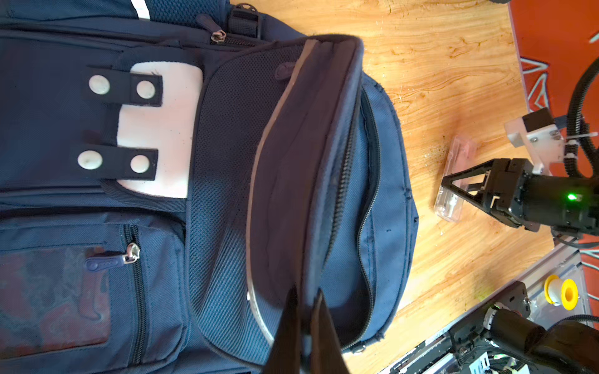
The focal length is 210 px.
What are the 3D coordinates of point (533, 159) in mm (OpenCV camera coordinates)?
(316, -27, 286)

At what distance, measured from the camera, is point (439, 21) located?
367 millimetres

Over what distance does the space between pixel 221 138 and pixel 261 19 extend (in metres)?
0.147

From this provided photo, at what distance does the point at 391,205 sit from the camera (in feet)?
0.636

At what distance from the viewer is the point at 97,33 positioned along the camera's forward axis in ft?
0.596

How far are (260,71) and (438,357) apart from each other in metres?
0.495

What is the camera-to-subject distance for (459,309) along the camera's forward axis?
377 millimetres

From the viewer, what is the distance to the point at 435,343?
0.361 metres

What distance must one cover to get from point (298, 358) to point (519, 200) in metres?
0.343

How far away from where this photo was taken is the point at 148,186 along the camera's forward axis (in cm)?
17.6

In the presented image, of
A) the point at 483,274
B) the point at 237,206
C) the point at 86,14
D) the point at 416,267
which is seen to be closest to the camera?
the point at 237,206

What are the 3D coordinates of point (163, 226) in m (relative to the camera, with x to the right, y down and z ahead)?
(-0.120, 0.036, 0.179)

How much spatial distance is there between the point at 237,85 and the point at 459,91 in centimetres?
40.5

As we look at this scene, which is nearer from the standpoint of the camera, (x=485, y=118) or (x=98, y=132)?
(x=98, y=132)

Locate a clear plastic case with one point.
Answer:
(449, 204)

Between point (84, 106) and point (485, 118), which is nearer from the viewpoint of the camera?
point (84, 106)

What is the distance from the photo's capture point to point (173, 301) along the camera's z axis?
18.5cm

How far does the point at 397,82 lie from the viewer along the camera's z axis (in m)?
0.341
